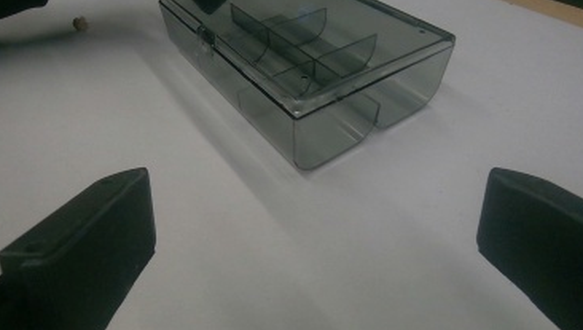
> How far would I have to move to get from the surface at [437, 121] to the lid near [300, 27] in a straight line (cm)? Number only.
15.3
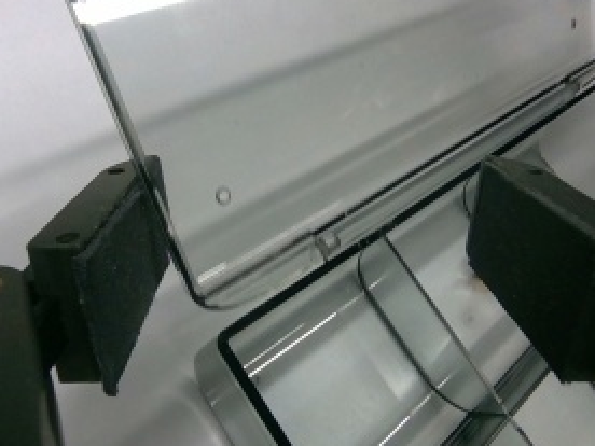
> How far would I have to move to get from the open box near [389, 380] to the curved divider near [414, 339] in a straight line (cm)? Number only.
1.5
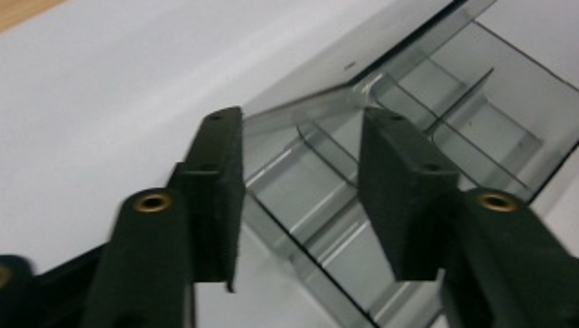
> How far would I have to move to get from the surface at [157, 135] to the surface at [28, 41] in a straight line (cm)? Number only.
12.6
